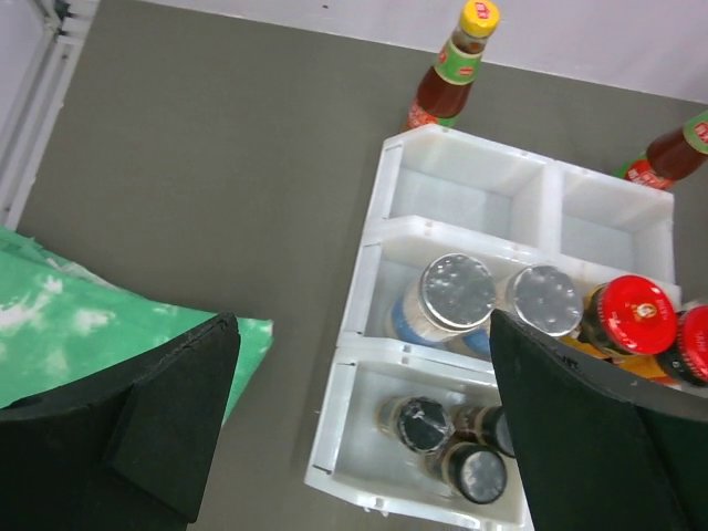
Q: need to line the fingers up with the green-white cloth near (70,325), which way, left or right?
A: left
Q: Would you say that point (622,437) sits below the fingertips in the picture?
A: yes
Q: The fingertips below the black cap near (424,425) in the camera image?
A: no
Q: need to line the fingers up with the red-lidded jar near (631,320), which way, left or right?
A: right
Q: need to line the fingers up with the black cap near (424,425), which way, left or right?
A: right
